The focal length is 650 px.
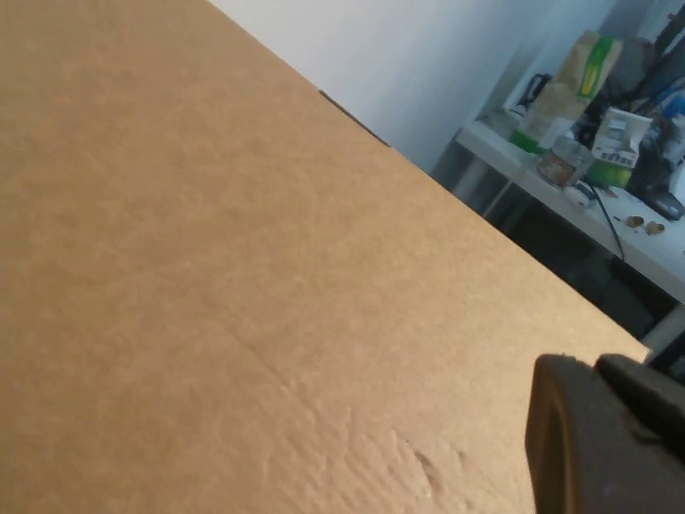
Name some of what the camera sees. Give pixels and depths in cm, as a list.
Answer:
- cluttered bench [598,127]: 147.0 cm

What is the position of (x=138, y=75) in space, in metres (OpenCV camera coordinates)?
(-0.081, -0.079, 0.270)

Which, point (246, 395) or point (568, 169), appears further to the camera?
point (568, 169)

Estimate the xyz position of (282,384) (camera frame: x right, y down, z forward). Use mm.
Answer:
(-15, 33, 179)

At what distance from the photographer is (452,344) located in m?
0.226

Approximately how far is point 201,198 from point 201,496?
11.2cm

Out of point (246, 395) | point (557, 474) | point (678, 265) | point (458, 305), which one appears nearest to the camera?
point (557, 474)

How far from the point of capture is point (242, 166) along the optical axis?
253 mm

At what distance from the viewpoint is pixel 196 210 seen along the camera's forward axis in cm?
22.0

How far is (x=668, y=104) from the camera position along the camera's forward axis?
2.008m

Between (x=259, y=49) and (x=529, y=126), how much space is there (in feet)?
4.001

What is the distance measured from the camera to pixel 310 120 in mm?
307

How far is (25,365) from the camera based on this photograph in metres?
0.150

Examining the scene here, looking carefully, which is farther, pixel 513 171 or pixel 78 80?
pixel 513 171

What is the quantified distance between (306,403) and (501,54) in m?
1.277

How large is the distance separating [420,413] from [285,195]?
0.102m

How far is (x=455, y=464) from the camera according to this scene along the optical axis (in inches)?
7.29

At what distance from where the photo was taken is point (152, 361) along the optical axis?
0.166m
